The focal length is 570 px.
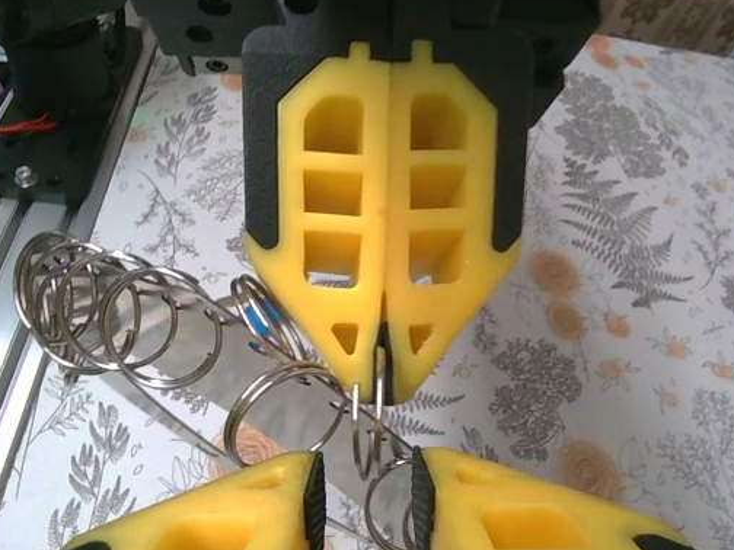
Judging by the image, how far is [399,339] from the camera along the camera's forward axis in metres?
0.106

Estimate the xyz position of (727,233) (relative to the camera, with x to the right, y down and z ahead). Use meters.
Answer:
(0.308, -0.036, 0.483)

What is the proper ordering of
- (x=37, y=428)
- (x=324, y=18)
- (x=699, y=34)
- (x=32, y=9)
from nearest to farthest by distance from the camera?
(x=324, y=18) → (x=37, y=428) → (x=32, y=9) → (x=699, y=34)

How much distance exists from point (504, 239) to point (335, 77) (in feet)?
0.141

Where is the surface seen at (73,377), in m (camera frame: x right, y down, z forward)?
(-0.160, 0.056, 0.307)

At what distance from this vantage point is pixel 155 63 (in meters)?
0.471

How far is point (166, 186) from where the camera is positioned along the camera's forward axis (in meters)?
0.397

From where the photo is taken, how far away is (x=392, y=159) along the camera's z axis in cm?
10.2

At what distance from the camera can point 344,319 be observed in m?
0.105

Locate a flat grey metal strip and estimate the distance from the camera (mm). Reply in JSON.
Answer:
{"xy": [230, 374], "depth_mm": 326}

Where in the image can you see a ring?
(361, 421)

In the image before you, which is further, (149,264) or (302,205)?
(149,264)

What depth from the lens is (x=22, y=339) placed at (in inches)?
12.42

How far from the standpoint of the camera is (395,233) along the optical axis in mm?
104

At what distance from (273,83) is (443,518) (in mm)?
74

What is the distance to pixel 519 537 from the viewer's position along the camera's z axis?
73 millimetres

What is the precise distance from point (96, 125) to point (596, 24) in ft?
1.224

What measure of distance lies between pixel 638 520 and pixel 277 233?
0.070 meters

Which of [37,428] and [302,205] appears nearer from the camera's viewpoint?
[302,205]
